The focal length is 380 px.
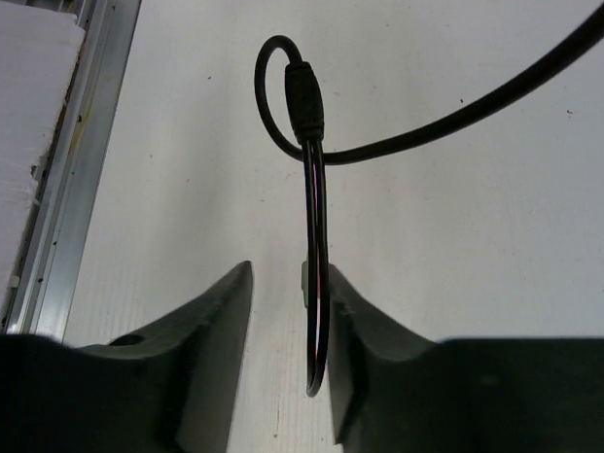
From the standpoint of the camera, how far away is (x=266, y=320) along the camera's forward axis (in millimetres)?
298

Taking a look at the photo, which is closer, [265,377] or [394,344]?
[394,344]

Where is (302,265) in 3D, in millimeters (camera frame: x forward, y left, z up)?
(313, -1, -32)

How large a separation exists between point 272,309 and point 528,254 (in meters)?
0.257

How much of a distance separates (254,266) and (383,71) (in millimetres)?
260

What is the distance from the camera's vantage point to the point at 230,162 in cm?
34.0

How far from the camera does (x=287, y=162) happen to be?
35.1cm

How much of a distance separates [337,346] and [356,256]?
24.7 centimetres

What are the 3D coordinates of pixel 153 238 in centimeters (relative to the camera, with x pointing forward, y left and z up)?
(30.3, 11.9, -1.0)

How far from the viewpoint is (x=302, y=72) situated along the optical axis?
13.3 cm

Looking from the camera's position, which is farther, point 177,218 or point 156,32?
point 156,32

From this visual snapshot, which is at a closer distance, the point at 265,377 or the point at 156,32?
the point at 265,377

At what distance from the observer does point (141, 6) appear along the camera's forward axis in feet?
1.246

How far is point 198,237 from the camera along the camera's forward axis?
0.311 metres

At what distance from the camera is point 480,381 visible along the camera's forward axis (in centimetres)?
3.2

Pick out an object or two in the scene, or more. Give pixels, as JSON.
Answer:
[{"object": "thin black cord", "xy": [315, 216]}]

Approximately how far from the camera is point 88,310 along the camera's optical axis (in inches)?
10.86

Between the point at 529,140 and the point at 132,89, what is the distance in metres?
0.416
